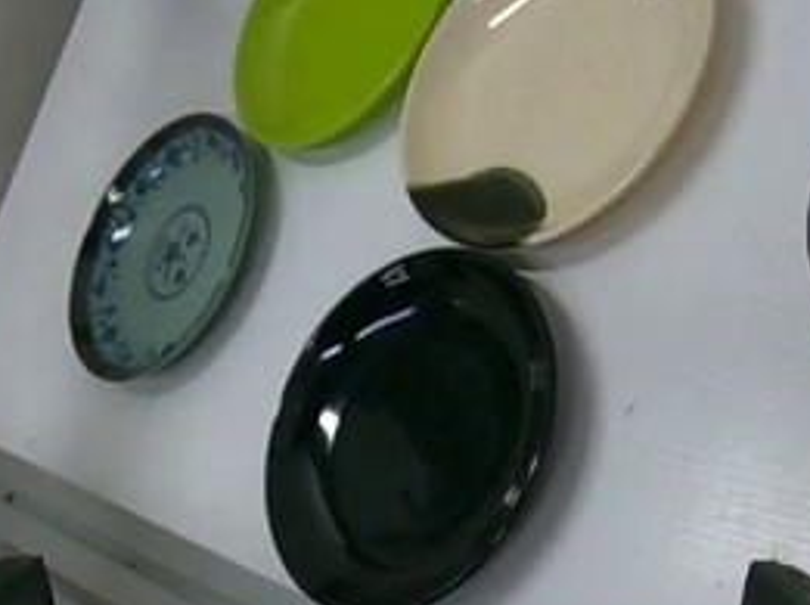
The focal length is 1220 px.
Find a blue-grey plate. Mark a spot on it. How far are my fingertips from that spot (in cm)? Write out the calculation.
Where the fingertips would meet: pixel (389, 588), depth: about 14.9 cm
Blue-grey plate: pixel (166, 246), depth: about 65.6 cm
Ahead = object depth - fingertip depth = 65.6 - 14.9 = 50.7 cm
Right of the fingertips: about -14.0 cm
Down from the fingertips: about -11.9 cm
Straight-line distance = sqrt(ahead^2 + right^2 + down^2) = sqrt(50.7^2 + (-14.0)^2 + (-11.9)^2) = 53.9 cm
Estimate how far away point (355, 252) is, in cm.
55.1
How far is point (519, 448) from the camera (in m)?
0.435
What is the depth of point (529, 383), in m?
0.443
